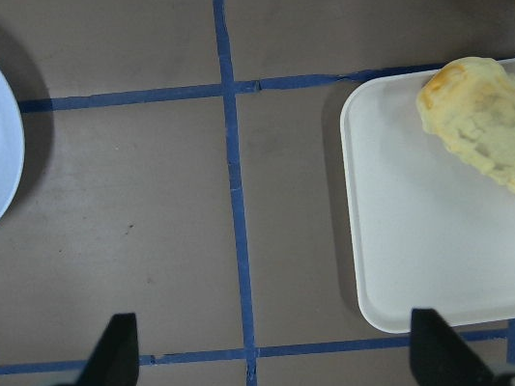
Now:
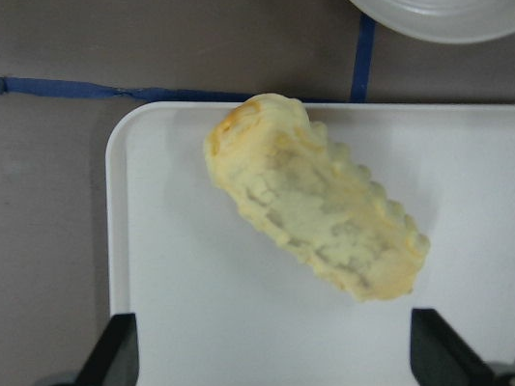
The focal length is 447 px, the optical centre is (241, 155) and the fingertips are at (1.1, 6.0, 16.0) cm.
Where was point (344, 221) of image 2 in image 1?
out of view
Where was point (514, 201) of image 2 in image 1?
out of view
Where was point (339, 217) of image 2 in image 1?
out of view
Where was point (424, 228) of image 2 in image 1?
out of view
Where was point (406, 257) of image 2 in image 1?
out of view
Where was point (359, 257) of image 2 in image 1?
out of view
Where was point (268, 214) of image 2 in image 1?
[476, 148]
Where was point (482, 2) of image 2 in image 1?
out of view
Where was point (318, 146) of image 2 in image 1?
out of view
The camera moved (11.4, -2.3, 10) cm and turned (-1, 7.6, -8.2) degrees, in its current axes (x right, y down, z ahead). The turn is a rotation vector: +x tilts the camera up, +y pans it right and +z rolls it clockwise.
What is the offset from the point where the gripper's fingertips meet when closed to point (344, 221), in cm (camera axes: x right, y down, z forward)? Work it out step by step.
In image 1: out of view, so can't triangulate
Estimated depth ≈ 24.6 cm
Right of the camera = (x - centre x) · depth / focal length = (344 - 241) · 24.6 / 447 = 5.7 cm
Down from the camera = (y - centre y) · depth / focal length = (221 - 155) · 24.6 / 447 = 3.6 cm
From the fingertips = (right, down, depth) - fingertips = (5.7, 3.6, 24.6) - (1.1, 6.0, 16.0) = (4.6, -2.4, 8.6) cm
Between the fingers? no
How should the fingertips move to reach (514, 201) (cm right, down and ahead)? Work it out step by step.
In image 1: out of view, so can't triangulate
Estimated depth ≈ 30.2 cm
Right of the camera = (x - centre x) · depth / focal length = (514 - 241) · 30.2 / 447 = 18.4 cm
Down from the camera = (y - centre y) · depth / focal length = (201 - 155) · 30.2 / 447 = 3.1 cm
From the fingertips = (right, down, depth) - fingertips = (18.4, 3.1, 30.2) - (1.1, 6.0, 16.0) = (17.3, -2.9, 14.2) cm
Between the fingers? no
